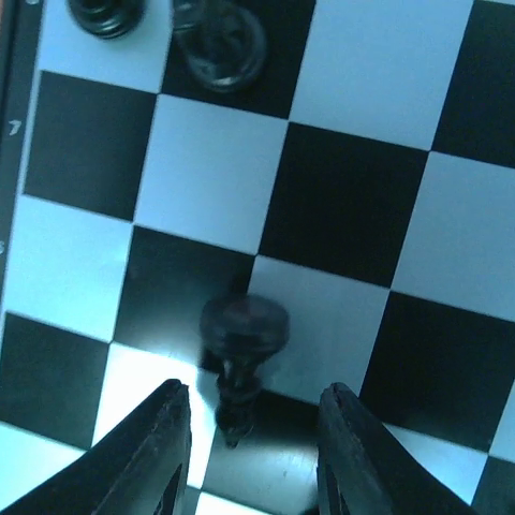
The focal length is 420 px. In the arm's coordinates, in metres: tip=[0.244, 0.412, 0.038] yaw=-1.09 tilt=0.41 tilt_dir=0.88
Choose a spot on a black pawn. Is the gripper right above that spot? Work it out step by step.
Black pawn: pixel (245, 327)
Where the gripper would land: (259, 398)
Gap right in the image ≈ 0.000 m
Gap up in the image ≈ 0.019 m
Image right, in the arm's axes = (cos(yaw), sin(yaw)) = (cos(-1.09), sin(-1.09)) = (0.462, -0.887)
Image up, in the arm's axes = (-sin(yaw), cos(yaw)) = (0.887, 0.462)
Move = gap right × image right + gap up × image up = 0.000 × (0.462, -0.887) + 0.019 × (0.887, 0.462) = (0.017, 0.009) m
Target = tip + move = (0.244, 0.412) + (0.017, 0.009) = (0.261, 0.421) m
Length of the move = √(0.017² + 0.009²) = 0.019 m
Lined up (within 0.02 m)? 0.019 < 0.02, so yes
